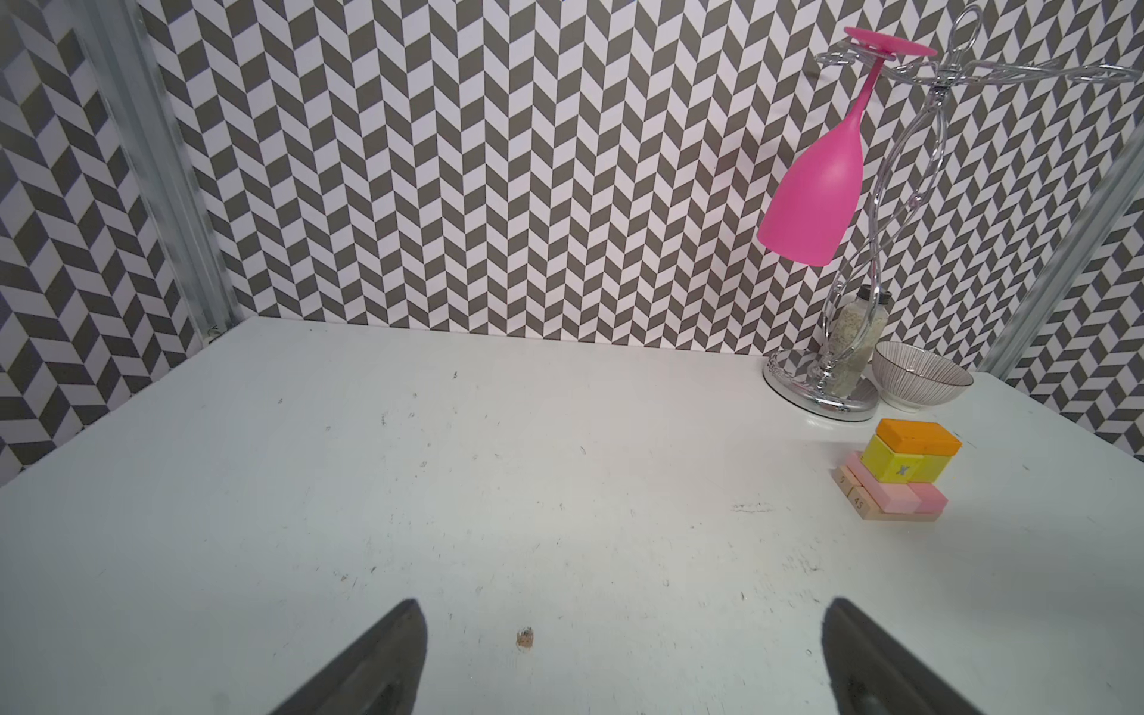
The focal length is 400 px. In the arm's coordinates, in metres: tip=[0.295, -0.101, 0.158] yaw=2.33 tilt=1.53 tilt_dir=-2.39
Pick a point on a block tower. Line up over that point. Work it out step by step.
Block tower: at (888, 478)
Where the gripper would land: below the picture
Error right in the picture ~ 0.257 m
Error up in the picture ~ 0.214 m
Picture right, in the arm's axes = (cos(yaw), sin(yaw)) = (cos(2.33), sin(2.33)) = (-0.688, 0.725)
Picture up, in the arm's axes = (-sin(yaw), cos(yaw)) = (-0.725, -0.688)
Move = error right * picture right + error up * picture up = 0.257 * (-0.688, 0.725) + 0.214 * (-0.725, -0.688) = (-0.332, 0.039) m
New position = tip + move = (0.295, -0.101) + (-0.332, 0.039) = (-0.037, -0.062) m
Length of the move = sqrt((-0.332)**2 + 0.039**2) = 0.334 m
Lined up already (within 0.02 m)? 0.334 >= 0.02, so no
